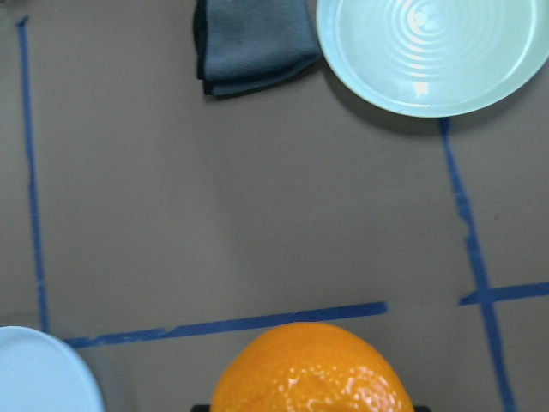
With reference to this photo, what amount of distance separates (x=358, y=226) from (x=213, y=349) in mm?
151

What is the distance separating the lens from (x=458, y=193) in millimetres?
296

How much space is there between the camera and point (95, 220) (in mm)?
345

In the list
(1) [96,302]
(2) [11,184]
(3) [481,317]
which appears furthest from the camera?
(2) [11,184]

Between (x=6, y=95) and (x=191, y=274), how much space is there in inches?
9.90

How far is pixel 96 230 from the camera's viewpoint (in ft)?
1.129

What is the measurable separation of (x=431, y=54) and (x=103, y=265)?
1.047 feet

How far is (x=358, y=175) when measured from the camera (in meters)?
0.311

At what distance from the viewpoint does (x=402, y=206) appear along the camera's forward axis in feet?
0.991

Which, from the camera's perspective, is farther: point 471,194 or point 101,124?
point 101,124

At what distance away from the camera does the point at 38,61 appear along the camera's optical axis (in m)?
0.373

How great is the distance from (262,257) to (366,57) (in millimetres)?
180

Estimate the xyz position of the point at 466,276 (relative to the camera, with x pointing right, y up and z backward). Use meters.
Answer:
(0.140, -0.053, -0.289)

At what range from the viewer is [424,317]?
0.951 ft

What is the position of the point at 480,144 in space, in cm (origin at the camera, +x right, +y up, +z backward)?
(15.5, 4.5, -29.7)

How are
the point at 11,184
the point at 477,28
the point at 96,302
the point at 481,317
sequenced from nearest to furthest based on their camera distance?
the point at 481,317 → the point at 477,28 → the point at 96,302 → the point at 11,184

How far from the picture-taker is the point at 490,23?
304 mm

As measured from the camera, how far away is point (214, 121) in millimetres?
337

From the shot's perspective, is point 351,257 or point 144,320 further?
point 144,320

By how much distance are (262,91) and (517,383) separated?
28.9cm

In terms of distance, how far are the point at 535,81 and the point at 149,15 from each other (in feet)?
1.069

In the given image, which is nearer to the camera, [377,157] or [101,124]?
[377,157]

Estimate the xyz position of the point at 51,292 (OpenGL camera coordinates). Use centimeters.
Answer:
(-19.4, -7.7, -34.4)
